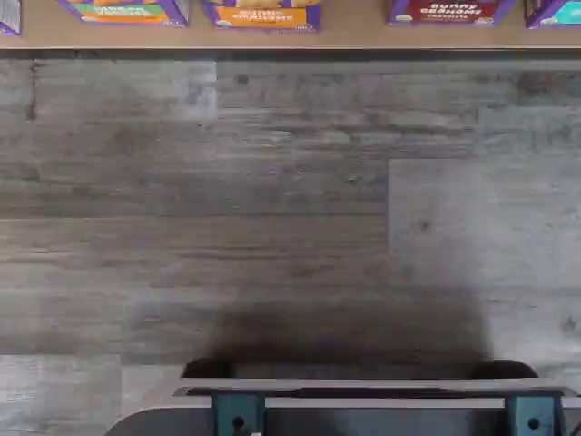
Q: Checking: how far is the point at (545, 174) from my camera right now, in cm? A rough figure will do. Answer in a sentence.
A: Along the camera's viewing axis, the point at (545, 174) is 78 centimetres out.
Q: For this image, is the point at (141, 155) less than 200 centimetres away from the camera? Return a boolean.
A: True
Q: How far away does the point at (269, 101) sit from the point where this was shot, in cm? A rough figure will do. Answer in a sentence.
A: The point at (269, 101) appears at a camera distance of 79 centimetres.
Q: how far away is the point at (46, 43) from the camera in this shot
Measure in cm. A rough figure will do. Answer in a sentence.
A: The point at (46, 43) is at a depth of 72 centimetres.
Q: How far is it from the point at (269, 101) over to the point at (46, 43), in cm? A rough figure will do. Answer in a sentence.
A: The point at (269, 101) and the point at (46, 43) sit about 30 centimetres from each other.
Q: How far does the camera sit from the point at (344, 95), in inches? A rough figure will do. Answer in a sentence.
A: The camera is separated from the point at (344, 95) by 31 inches.
